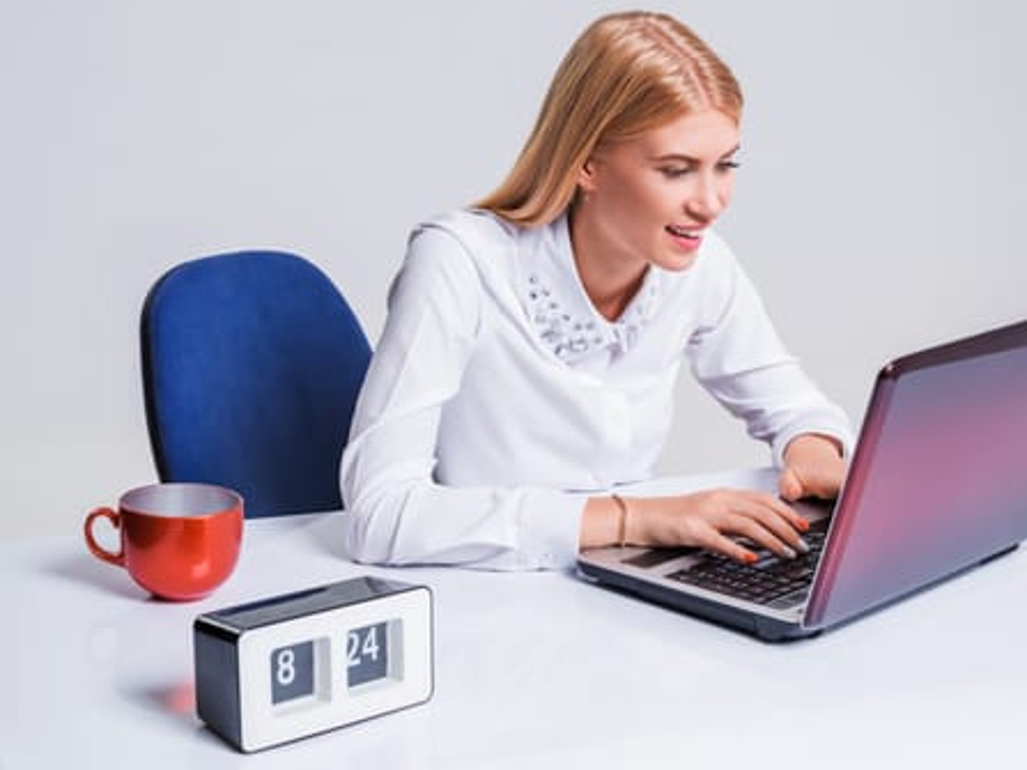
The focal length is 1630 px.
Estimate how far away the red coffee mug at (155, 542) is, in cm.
140.0
